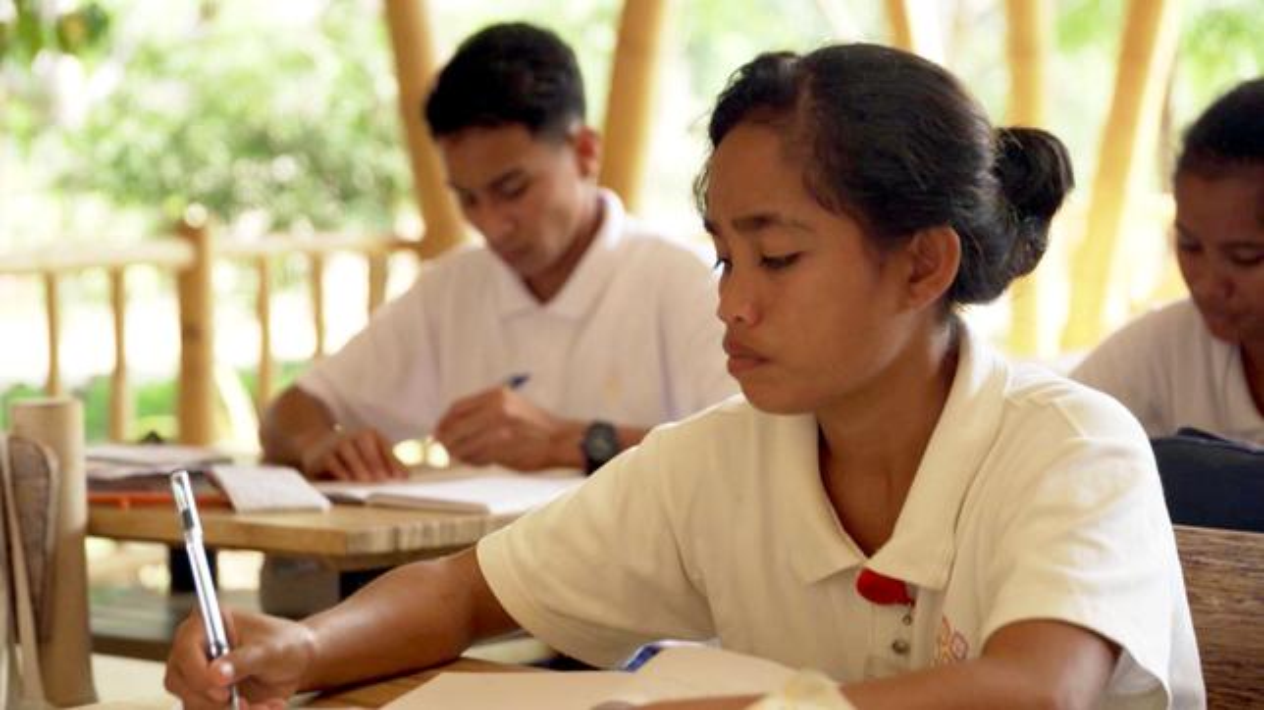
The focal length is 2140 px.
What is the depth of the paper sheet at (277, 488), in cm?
262.9
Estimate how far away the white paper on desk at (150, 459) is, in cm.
300.6
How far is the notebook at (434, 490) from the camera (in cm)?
269.1
